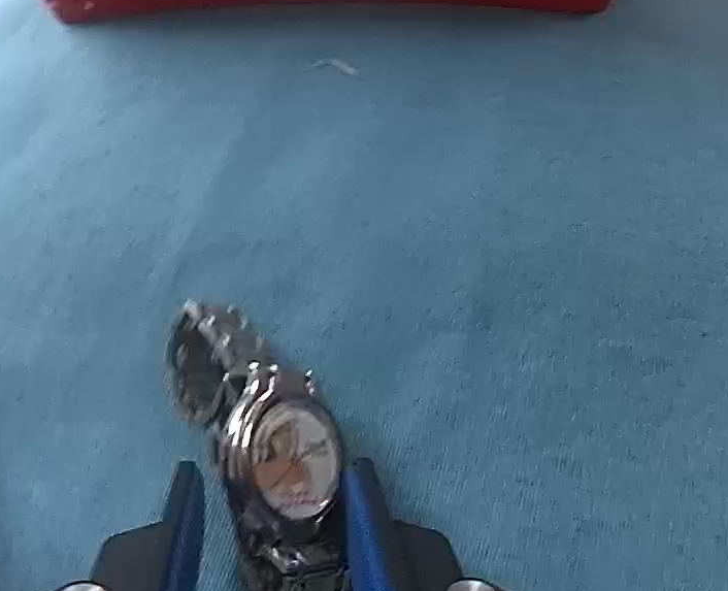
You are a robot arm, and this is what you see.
The actual distance between pixel <207, 70> and pixel <528, 164> is close to 12 cm.
The actual distance between pixel <143, 277> and pixel <266, 332> is close to 4 cm.
The actual distance between pixel <336, 374> and pixel <441, 144> is close to 7 cm.
Pixel <528, 164> has a depth from the camera of 17 cm.
